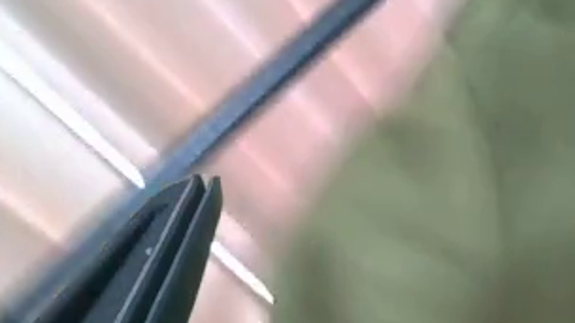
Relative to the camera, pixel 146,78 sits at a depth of 0.631 metres.
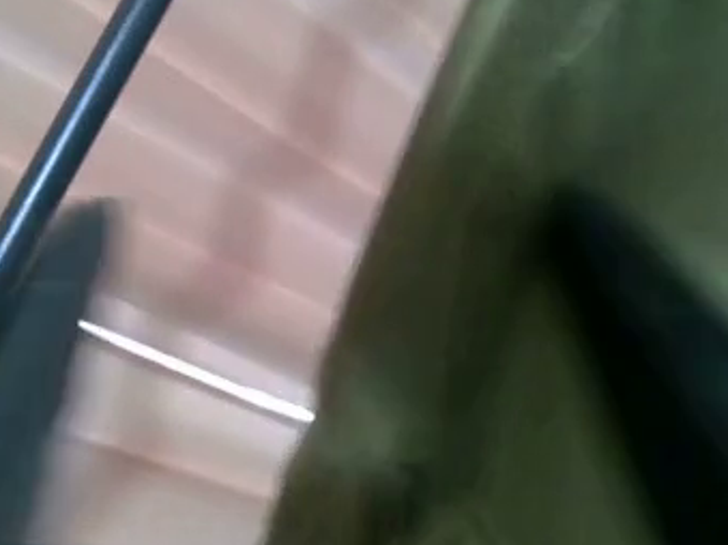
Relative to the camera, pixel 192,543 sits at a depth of 0.714 metres.
